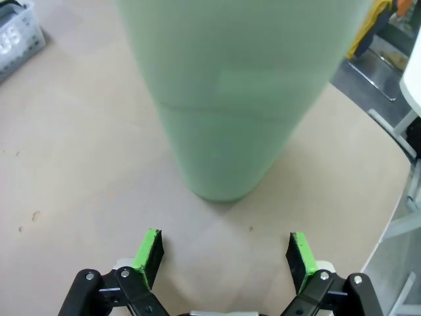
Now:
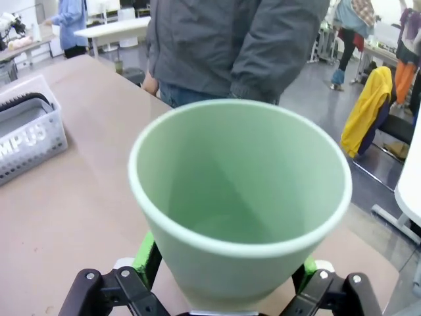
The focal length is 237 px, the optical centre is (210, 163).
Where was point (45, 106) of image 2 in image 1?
[17, 9]
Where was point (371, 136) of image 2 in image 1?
[368, 40]
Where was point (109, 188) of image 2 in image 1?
[92, 71]
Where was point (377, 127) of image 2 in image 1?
[376, 33]
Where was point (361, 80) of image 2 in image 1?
out of view
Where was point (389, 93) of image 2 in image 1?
[389, 2]
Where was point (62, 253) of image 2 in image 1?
[45, 148]
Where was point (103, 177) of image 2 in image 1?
[85, 62]
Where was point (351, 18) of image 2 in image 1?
out of view
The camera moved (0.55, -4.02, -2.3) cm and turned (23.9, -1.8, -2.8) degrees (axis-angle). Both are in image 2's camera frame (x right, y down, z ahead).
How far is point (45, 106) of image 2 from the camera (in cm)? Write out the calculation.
In image 1: (17, 9)
Lens distortion: too large to triangulate
Estimated depth: about 31.8 cm
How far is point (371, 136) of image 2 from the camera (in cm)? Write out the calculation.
In image 1: (368, 40)
Lens distortion: too large to triangulate
Estimated depth: about 150.8 cm
